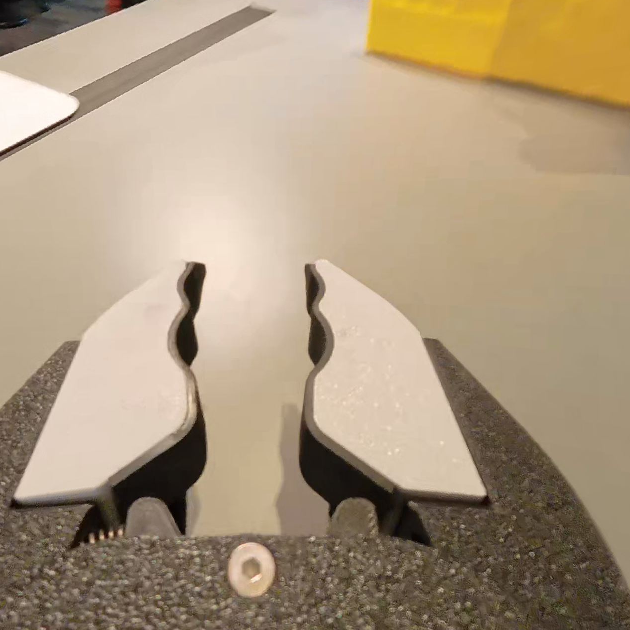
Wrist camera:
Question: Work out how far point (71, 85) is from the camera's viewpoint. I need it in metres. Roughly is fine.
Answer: 0.37

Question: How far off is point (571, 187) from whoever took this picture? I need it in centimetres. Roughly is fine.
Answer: 33

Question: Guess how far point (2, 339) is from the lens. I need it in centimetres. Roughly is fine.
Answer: 19

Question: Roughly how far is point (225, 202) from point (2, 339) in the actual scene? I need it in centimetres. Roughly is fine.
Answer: 16

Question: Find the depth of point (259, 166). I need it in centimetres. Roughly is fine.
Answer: 31

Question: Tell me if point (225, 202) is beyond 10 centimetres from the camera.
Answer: Yes

